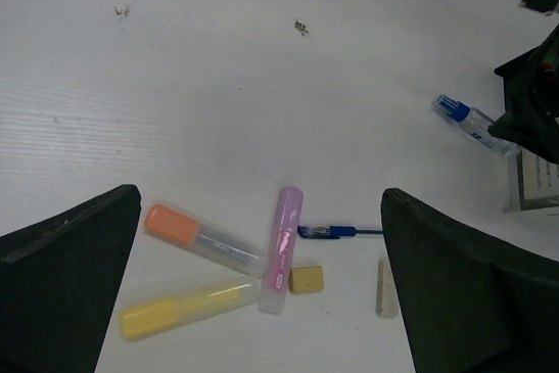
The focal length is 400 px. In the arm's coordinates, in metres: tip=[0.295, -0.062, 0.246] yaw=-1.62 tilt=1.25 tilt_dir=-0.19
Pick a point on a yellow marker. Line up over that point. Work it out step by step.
Yellow marker: at (167, 313)
Going straight down, the gripper lands at: (167, 247)
Offset right in the picture ≈ 0.003 m
Offset up in the picture ≈ -0.053 m
Picture right, in the arm's axes = (cos(yaw), sin(yaw)) = (cos(-1.62), sin(-1.62)) = (-0.049, -0.999)
Picture up, in the arm's axes = (-sin(yaw), cos(yaw)) = (0.999, -0.049)
Move = offset right × picture right + offset up × picture up = 0.003 × (-0.049, -0.999) + (-0.053) × (0.999, -0.049) = (-0.053, 0.000) m
New position = tip + move = (0.295, -0.062) + (-0.053, 0.000) = (0.242, -0.062) m
Distance to move = √((-0.053)² + 0.000²) = 0.053 m
Already lined up (within 0.02 m)? 0.053 ≥ 0.02, so no
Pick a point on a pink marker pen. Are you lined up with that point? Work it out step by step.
Pink marker pen: at (289, 205)
Going straight down, the gripper lands at: (167, 247)
Offset right in the picture ≈ 0.114 m
Offset up in the picture ≈ 0.045 m
Picture right, in the arm's axes = (cos(yaw), sin(yaw)) = (cos(-1.62), sin(-1.62)) = (-0.049, -0.999)
Picture up, in the arm's axes = (-sin(yaw), cos(yaw)) = (0.999, -0.049)
Move = offset right × picture right + offset up × picture up = 0.114 × (-0.049, -0.999) + 0.045 × (0.999, -0.049) = (0.039, -0.116) m
New position = tip + move = (0.295, -0.062) + (0.039, -0.116) = (0.334, -0.178) m
Distance to move = √(0.039² + (-0.116)²) = 0.122 m
Lined up (within 0.02 m)? 0.122 ≥ 0.02, so no
